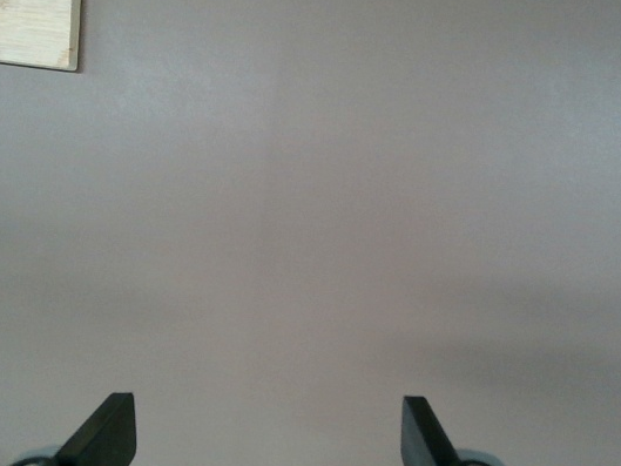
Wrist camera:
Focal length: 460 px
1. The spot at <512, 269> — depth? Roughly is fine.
Around 20 inches.
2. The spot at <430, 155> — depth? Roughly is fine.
Around 20 inches.
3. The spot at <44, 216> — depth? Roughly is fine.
Around 22 inches.
